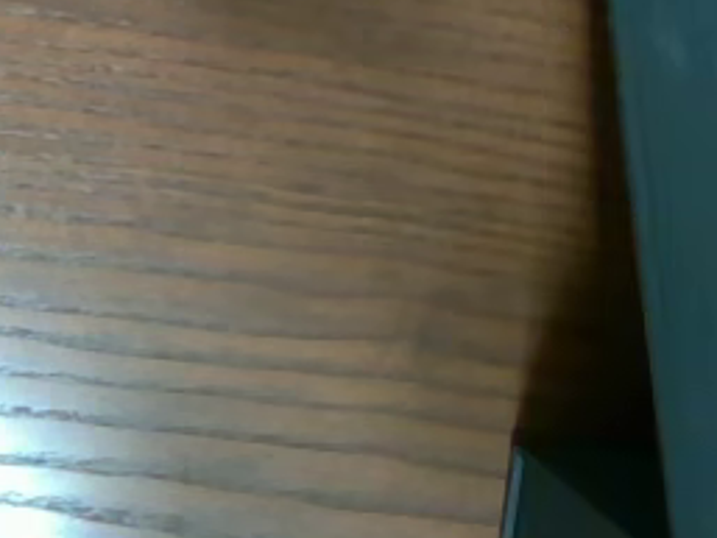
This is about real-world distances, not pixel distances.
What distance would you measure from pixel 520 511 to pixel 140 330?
0.12 m

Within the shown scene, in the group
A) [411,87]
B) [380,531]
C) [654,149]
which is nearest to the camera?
[654,149]

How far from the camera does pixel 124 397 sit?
22.8 centimetres

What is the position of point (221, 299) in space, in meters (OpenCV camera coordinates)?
(-0.034, 0.008, 0.230)

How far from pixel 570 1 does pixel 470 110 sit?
1.53 inches

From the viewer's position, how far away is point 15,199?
21.3 cm

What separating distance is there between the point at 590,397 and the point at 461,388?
0.133 feet

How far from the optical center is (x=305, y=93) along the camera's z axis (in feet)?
0.74

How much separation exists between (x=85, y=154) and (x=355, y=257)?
71 millimetres

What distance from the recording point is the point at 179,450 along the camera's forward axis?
0.769ft

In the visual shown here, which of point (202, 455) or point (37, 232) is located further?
point (202, 455)

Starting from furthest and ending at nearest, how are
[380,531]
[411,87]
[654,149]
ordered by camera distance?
1. [380,531]
2. [411,87]
3. [654,149]

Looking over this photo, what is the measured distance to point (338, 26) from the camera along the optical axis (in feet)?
0.73

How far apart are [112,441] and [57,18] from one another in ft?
0.34

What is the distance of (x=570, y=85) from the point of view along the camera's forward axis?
0.794 ft

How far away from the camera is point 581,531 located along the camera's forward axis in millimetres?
222

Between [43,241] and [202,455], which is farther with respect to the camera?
[202,455]

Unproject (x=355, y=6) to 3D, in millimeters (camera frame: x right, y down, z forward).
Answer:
(-1, -64, 224)

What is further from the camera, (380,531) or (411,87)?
(380,531)

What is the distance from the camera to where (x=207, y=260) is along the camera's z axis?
227mm

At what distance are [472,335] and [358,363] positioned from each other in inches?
1.30

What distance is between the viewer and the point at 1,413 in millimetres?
221

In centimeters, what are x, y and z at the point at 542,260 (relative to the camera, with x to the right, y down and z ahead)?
(5.1, -0.2, 25.0)
